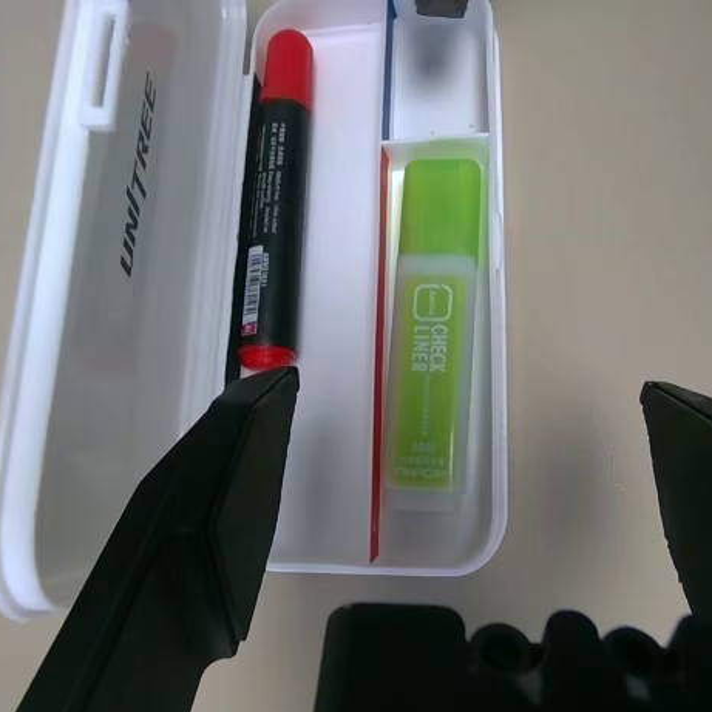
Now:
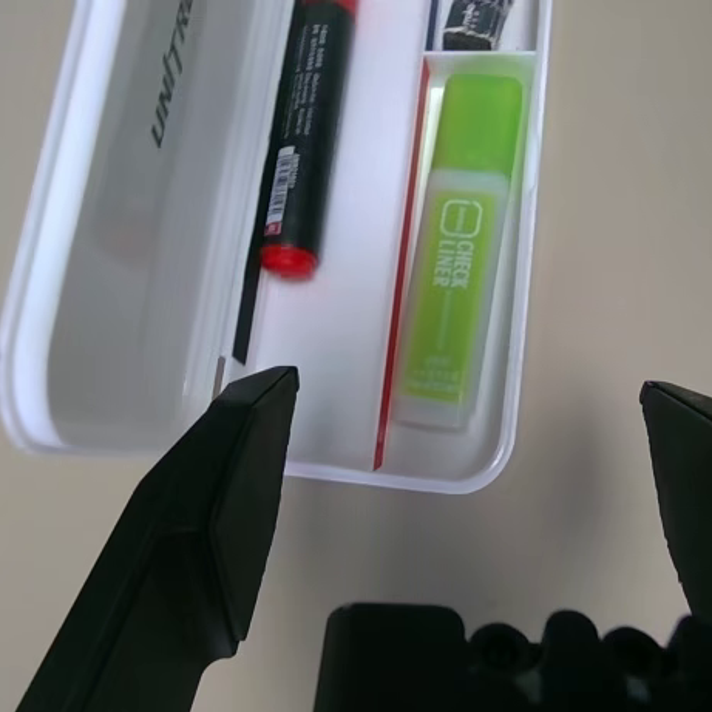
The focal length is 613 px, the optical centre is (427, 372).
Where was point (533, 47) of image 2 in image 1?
[486, 126]
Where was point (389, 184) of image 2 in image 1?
[360, 271]
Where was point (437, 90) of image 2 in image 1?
[398, 173]
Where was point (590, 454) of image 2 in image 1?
[582, 524]
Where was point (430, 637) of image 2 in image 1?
on the gripper
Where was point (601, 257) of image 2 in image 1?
[573, 325]
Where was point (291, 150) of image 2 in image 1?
[260, 249]
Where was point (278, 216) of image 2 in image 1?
[253, 316]
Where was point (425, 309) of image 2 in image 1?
[406, 396]
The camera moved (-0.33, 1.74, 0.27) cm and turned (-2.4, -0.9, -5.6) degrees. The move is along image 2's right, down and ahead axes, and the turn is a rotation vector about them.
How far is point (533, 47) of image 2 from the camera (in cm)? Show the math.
Same point in image 1: (486, 126)
Lens distortion: small
Corrected for the turn = (486, 126) rotated by (2.4, 0.9, 5.6) degrees = (522, 103)
Disparity in y = 103 - 47 = 56 px
Pixels from centre = 103 - 372 = -269 px
Depth = (focal length * move down - pixels from centre * move ahead) / disparity = (613 * 1.74 - (-269) * 0.27) / 56 = (1066.62 - (-72.63)) / 56 = 1139.25 / 56 = 20.3 cm
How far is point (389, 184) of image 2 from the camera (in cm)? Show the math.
Same point in image 1: (360, 271)
Lens distortion: small
Corrected for the turn = (360, 271) rotated by (2.4, 0.9, 5.6) degrees = (381, 239)
Disparity in y = 239 - 184 = 55 px
Pixels from centre = 239 - 372 = -133 px
Depth = (focal length * move down - pixels from centre * move ahead) / disparity = (613 * 1.74 - (-133) * 0.27) / 55 = (1066.62 - (-35.91)) / 55 = 1102.53 / 55 = 20.0 cm
